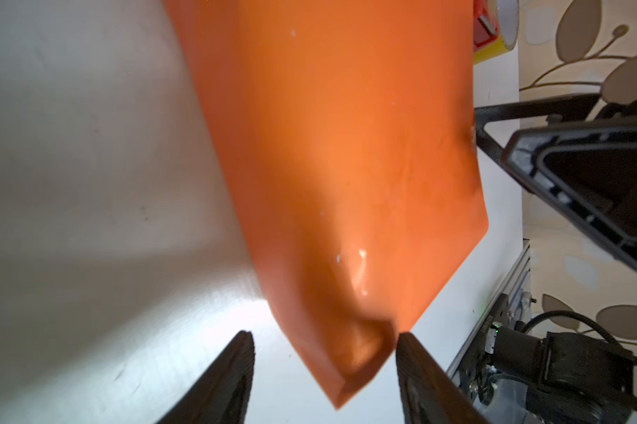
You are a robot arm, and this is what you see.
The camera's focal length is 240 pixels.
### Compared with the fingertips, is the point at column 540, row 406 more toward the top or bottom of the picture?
bottom

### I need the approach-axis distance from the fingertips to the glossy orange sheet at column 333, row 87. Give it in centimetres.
approx. 1.9 centimetres

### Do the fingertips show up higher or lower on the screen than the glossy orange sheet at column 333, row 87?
lower

